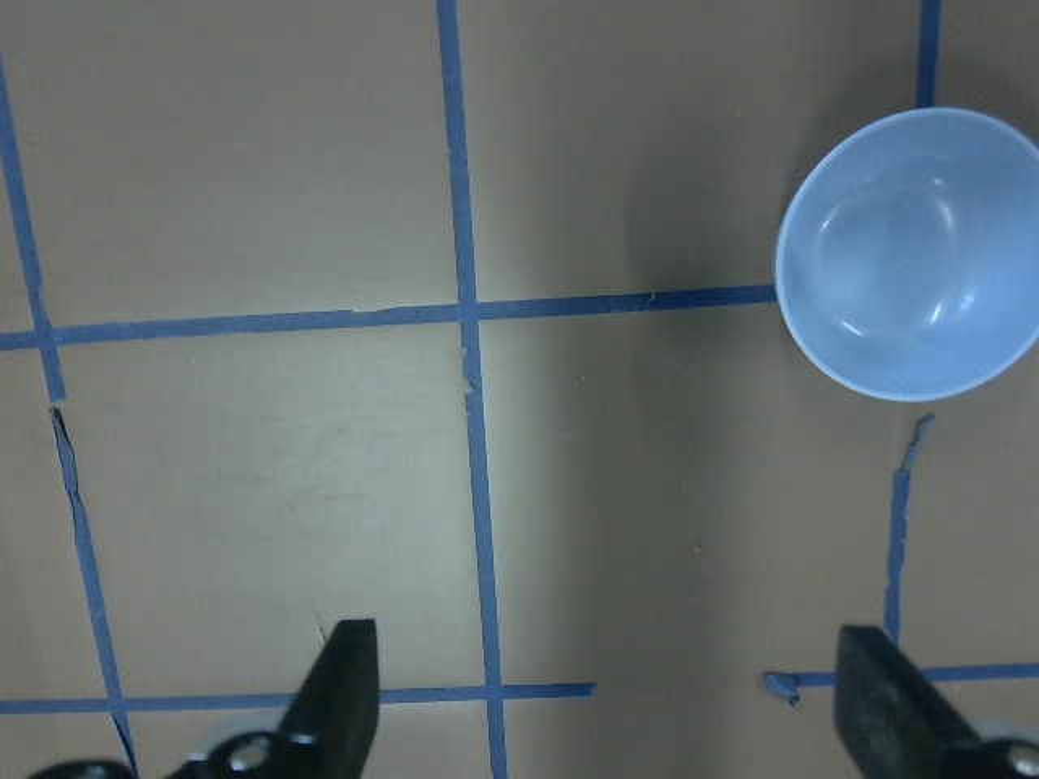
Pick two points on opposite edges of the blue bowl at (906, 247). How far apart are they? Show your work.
True span ≈ 13.4 cm
Opposite edges: (907, 112), (907, 400)
Span in pixels = 400 − 112 = 288 px
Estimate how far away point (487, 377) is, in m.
0.42
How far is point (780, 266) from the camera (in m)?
0.35
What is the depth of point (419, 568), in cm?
45.2
